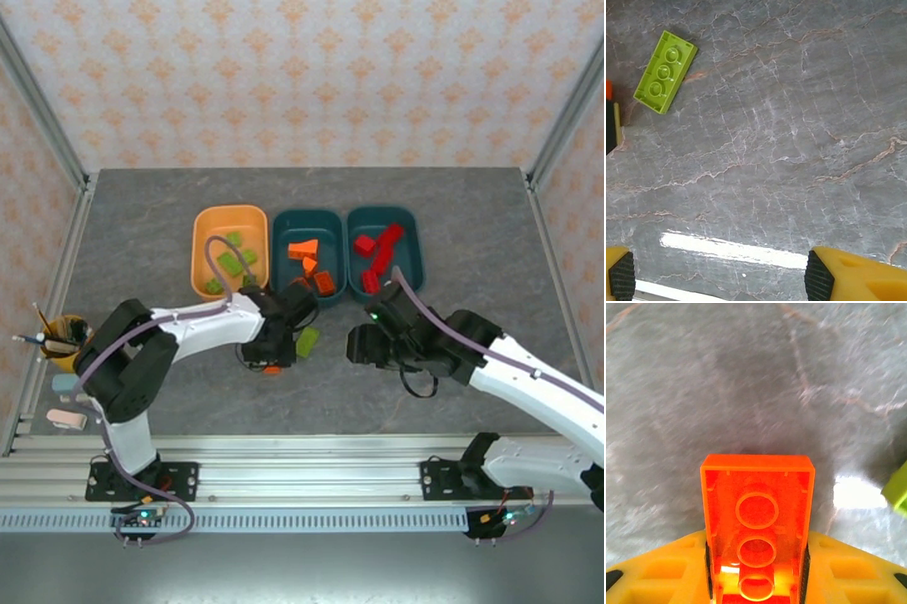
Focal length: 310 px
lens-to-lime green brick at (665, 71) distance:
26 centimetres.
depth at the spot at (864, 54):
23 centimetres.
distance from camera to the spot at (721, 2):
25 centimetres.
